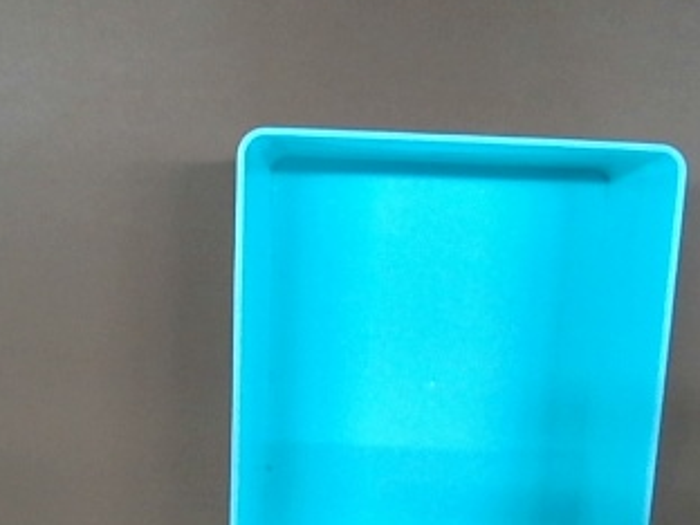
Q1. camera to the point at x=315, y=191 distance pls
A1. Roughly 56.3 centimeters from the viewpoint.

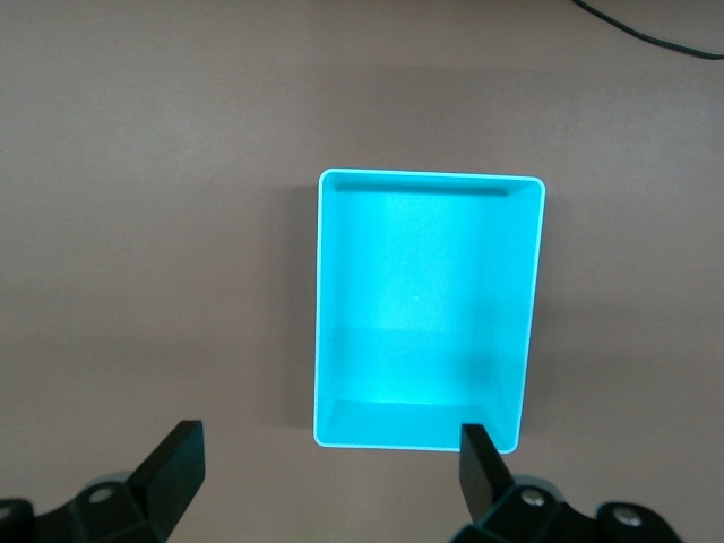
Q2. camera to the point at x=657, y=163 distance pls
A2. Roughly 54.4 centimeters from the viewpoint.

